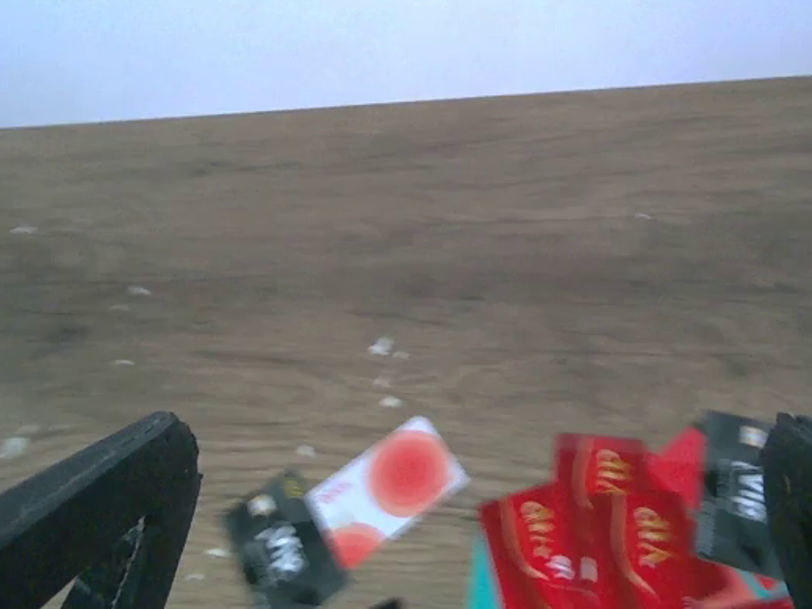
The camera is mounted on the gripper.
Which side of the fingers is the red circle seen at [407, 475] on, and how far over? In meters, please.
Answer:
0.043 left
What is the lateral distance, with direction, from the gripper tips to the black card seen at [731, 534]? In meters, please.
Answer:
0.139 right
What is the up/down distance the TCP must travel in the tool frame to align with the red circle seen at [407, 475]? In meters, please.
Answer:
0.227 down
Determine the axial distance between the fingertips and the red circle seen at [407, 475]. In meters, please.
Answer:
0.209
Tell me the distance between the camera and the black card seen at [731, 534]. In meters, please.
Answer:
0.329
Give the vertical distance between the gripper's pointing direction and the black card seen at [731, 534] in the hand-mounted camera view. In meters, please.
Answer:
0.216 down
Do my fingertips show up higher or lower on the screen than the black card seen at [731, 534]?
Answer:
higher
